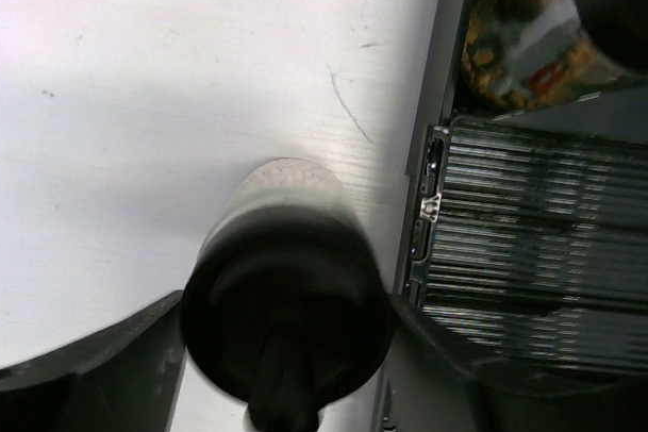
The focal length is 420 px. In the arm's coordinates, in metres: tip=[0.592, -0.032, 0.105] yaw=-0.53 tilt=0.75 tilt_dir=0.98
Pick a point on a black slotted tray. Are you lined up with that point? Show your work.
Black slotted tray: at (520, 271)
Spot straight below the gripper: (284, 301)
Gap right in the image: about 0.129 m
Gap up in the image: about -0.003 m
Image right, in the arm's axes = (cos(yaw), sin(yaw)) = (cos(-0.53), sin(-0.53)) = (0.863, -0.506)
Image up, in the arm's axes = (-sin(yaw), cos(yaw)) = (0.506, 0.863)
Move = gap right * image right + gap up * image up = 0.129 * (0.863, -0.506) + (-0.003) * (0.506, 0.863) = (0.110, -0.068) m
Goal = tip + move = (0.592, -0.032) + (0.110, -0.068) = (0.702, -0.100) m
Length of the move = sqrt(0.110^2 + (-0.068)^2) = 0.129 m
Lined up (within 0.02 m)? 0.129 >= 0.02, so no
